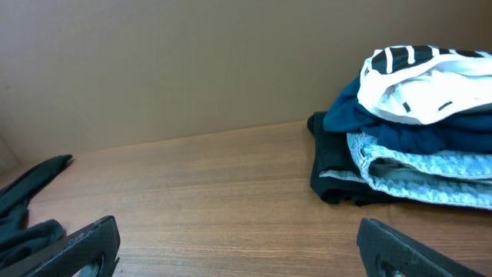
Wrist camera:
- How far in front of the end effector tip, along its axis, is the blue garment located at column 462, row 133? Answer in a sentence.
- The approach depth from the fingertips to the blue garment located at column 462, row 133 is about 0.215 m.
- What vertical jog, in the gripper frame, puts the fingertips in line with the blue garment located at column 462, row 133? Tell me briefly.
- Go 0.053 m down.
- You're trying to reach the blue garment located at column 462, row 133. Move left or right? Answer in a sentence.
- The blue garment located at column 462, row 133 is positioned to the gripper's right.
